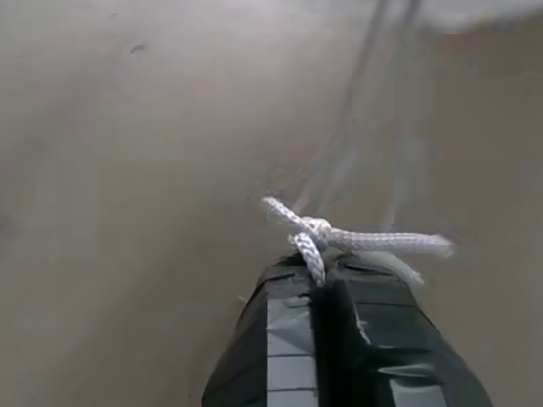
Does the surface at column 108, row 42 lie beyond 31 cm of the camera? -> No
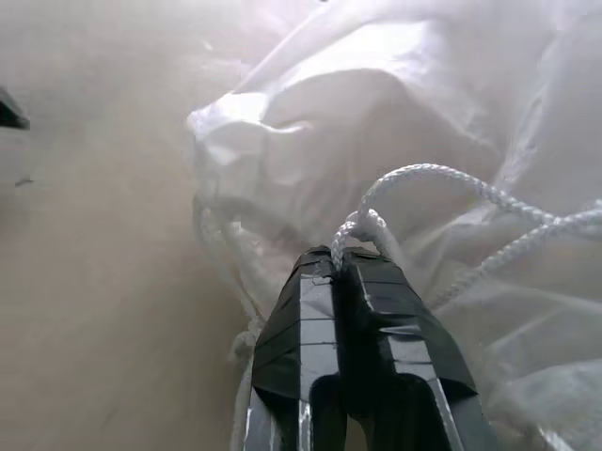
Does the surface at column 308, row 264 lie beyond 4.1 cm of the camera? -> Yes
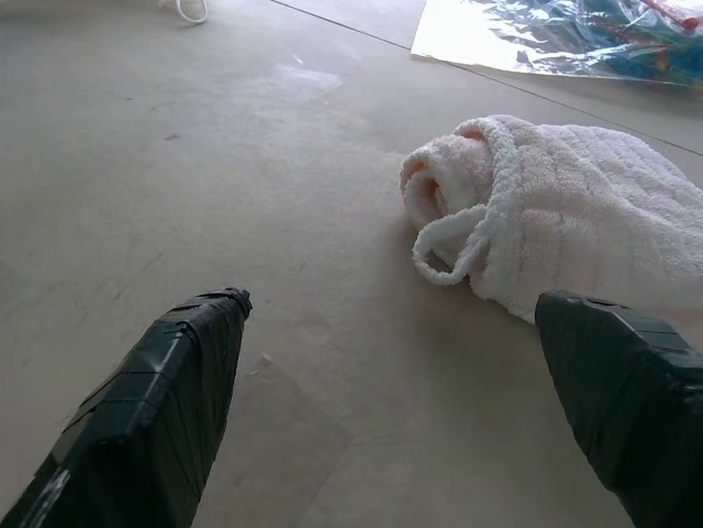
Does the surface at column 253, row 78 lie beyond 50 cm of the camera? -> No
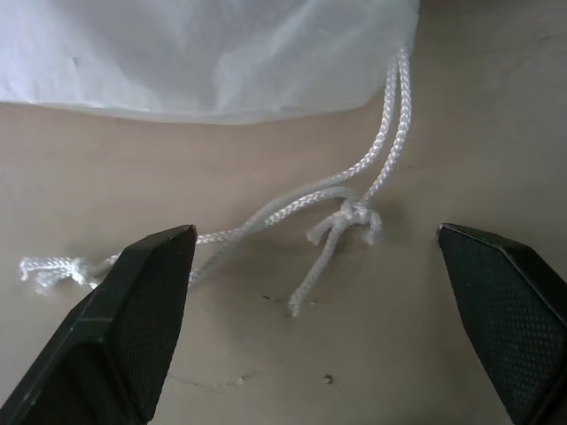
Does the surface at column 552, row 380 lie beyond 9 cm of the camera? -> No
